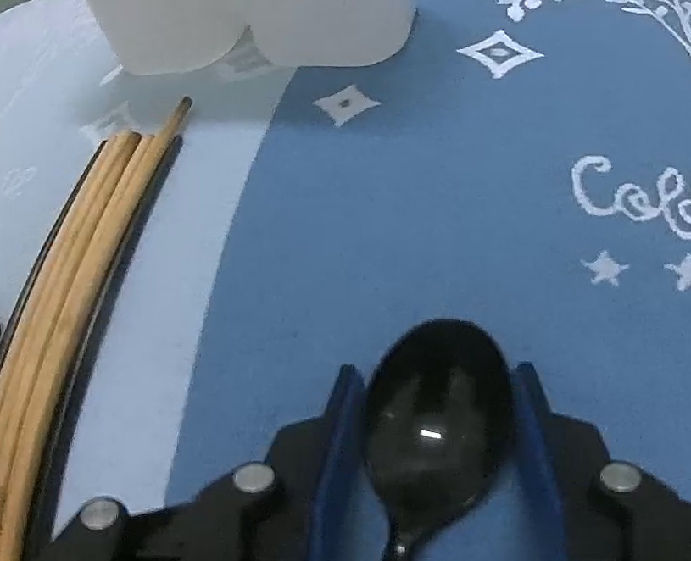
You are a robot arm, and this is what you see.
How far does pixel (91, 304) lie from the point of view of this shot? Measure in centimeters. 15.2cm
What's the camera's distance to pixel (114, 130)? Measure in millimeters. 201mm
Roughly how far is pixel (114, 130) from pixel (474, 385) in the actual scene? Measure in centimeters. 17.9cm
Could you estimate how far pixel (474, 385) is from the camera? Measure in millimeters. 108mm
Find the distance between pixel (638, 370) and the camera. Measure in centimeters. 11.6cm
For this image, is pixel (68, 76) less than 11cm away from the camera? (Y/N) N
